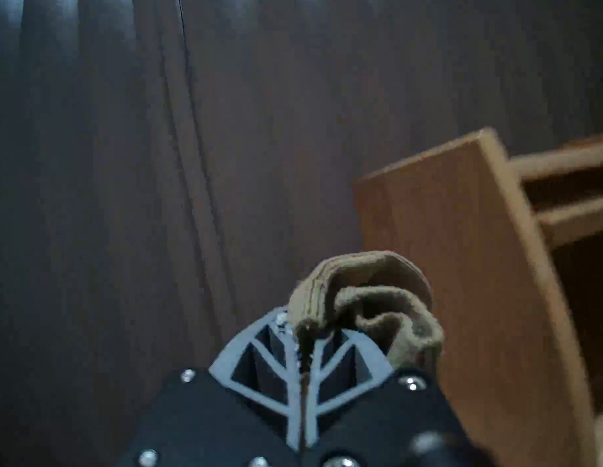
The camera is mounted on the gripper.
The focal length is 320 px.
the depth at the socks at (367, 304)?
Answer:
Its depth is about 12.4 cm.
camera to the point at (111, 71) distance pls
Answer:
It's 91.4 cm away.
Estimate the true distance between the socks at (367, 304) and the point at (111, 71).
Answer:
Estimated: 113.3 cm.
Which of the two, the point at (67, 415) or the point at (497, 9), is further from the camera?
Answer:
It's the point at (497, 9).
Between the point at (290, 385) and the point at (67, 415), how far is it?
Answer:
It comes to 120.7 cm.
